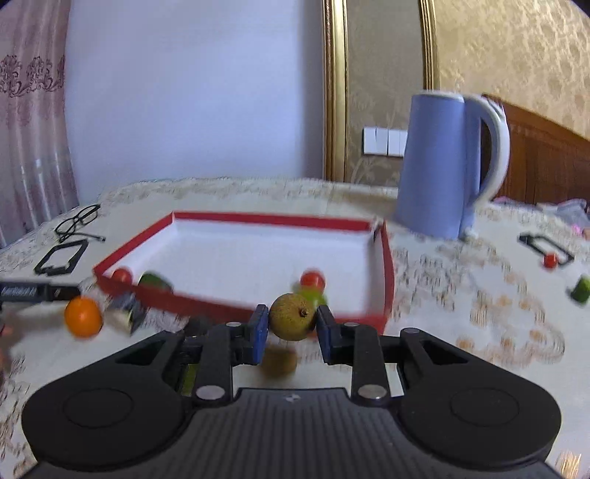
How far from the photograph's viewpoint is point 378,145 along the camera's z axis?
865mm

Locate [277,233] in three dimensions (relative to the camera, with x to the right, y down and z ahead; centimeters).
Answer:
(-2.0, -1.8, 38.5)

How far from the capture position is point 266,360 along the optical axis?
0.186 metres

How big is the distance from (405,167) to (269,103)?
68.1 centimetres

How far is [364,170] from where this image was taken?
2.988ft

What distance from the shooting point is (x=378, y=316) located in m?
0.197

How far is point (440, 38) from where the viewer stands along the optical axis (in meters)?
0.704

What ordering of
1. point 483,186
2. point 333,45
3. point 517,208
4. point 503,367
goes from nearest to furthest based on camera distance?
1. point 503,367
2. point 483,186
3. point 517,208
4. point 333,45

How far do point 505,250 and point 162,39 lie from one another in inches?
50.78

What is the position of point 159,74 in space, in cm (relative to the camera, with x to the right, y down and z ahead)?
(-53.2, -69.1, 85.6)

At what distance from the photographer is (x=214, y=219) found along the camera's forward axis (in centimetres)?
40.1

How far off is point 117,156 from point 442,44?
1414mm

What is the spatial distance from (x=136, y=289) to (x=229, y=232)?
0.183 metres

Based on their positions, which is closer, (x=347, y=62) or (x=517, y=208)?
(x=517, y=208)

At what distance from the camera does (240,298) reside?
0.894ft

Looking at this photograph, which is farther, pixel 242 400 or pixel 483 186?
pixel 483 186

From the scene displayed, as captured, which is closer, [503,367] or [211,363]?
[211,363]

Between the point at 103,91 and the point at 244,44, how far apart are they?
673 millimetres

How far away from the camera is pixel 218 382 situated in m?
0.061

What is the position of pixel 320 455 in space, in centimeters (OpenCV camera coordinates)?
(0.5, 3.7, 3.9)

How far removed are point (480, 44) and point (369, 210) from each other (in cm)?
98.1

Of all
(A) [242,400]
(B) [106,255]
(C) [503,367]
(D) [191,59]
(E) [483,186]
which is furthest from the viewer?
(D) [191,59]

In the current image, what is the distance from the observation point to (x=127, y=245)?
1.035ft
